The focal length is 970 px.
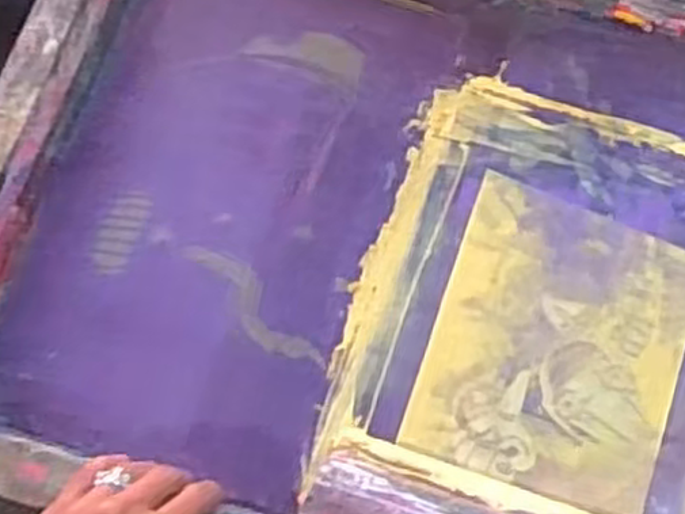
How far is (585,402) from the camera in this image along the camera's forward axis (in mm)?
593

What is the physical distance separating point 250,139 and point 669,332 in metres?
0.301

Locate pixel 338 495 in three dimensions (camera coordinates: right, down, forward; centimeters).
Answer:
(0.1, 13.6, 56.0)

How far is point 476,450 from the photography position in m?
0.595

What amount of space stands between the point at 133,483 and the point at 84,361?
10.3 centimetres

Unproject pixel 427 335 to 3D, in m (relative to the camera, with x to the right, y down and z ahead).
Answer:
(0.058, 0.051, 0.622)

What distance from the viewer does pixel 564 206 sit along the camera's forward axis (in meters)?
0.626

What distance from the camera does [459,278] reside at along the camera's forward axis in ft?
2.064

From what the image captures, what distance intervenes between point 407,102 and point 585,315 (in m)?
0.190

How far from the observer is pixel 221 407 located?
24.46 inches

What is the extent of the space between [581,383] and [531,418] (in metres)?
0.039

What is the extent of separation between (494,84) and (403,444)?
25.1 cm

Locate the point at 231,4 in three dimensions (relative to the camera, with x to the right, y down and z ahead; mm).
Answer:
(-69, -168, 677)

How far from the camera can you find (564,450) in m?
0.586

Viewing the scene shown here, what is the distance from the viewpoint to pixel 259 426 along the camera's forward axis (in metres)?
0.619

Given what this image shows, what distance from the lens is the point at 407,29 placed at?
0.670m

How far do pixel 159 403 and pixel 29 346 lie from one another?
0.277 ft

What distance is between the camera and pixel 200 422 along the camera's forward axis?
2.028 feet
